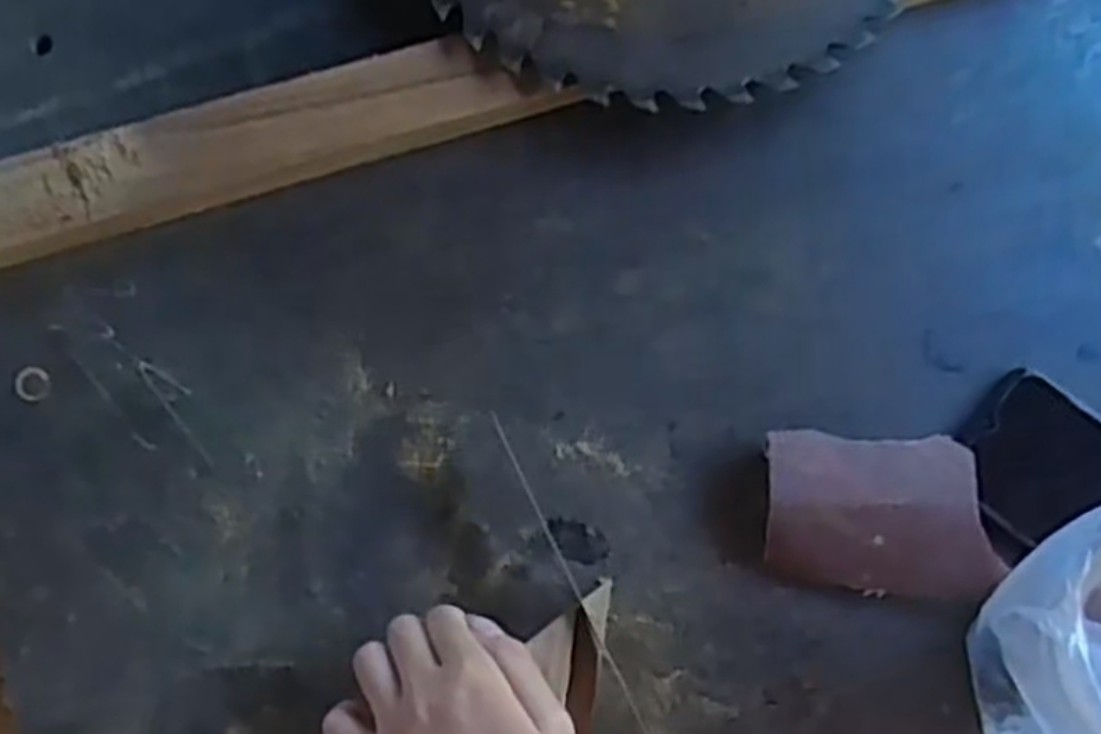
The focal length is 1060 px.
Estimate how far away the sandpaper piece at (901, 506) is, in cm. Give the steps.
Edges: (766, 563), (1007, 564)
Physical span ~ 11.2 cm
Span in the image = sqrt((1007 - 766)**2 + (564 - 563)**2) = 241 px
Distance from the camera = focal length * physical span / span in the image = 1060 * 11.2 / 241 = 49.3 cm
